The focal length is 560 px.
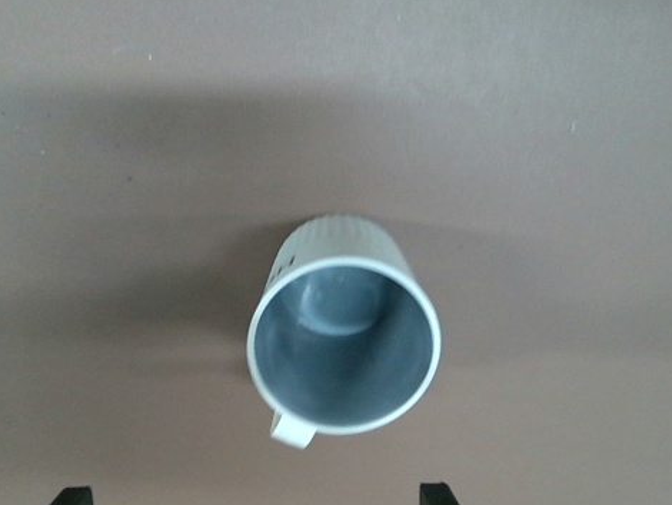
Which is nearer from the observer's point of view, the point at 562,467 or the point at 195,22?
the point at 195,22

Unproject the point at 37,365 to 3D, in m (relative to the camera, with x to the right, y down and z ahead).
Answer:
(-0.197, 0.074, 0.347)

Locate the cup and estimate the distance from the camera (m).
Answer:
[343, 348], 0.325 m

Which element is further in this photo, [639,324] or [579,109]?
[639,324]

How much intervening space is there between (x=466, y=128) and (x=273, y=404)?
0.177 metres

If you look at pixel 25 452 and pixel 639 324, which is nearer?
pixel 639 324

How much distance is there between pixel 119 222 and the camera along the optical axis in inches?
12.56

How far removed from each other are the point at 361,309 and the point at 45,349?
20.7 cm

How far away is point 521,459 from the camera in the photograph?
1.208ft

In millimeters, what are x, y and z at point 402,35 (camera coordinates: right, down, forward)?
(33, -110, 291)

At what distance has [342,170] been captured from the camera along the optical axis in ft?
1.021

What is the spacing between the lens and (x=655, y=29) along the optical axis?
292 millimetres

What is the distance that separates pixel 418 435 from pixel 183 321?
0.170m

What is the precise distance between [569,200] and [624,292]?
0.219 feet

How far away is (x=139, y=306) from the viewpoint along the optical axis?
1.100ft

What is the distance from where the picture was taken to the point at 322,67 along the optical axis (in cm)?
29.6

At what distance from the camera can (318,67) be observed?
0.296 meters

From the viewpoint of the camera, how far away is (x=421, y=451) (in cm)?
36.6
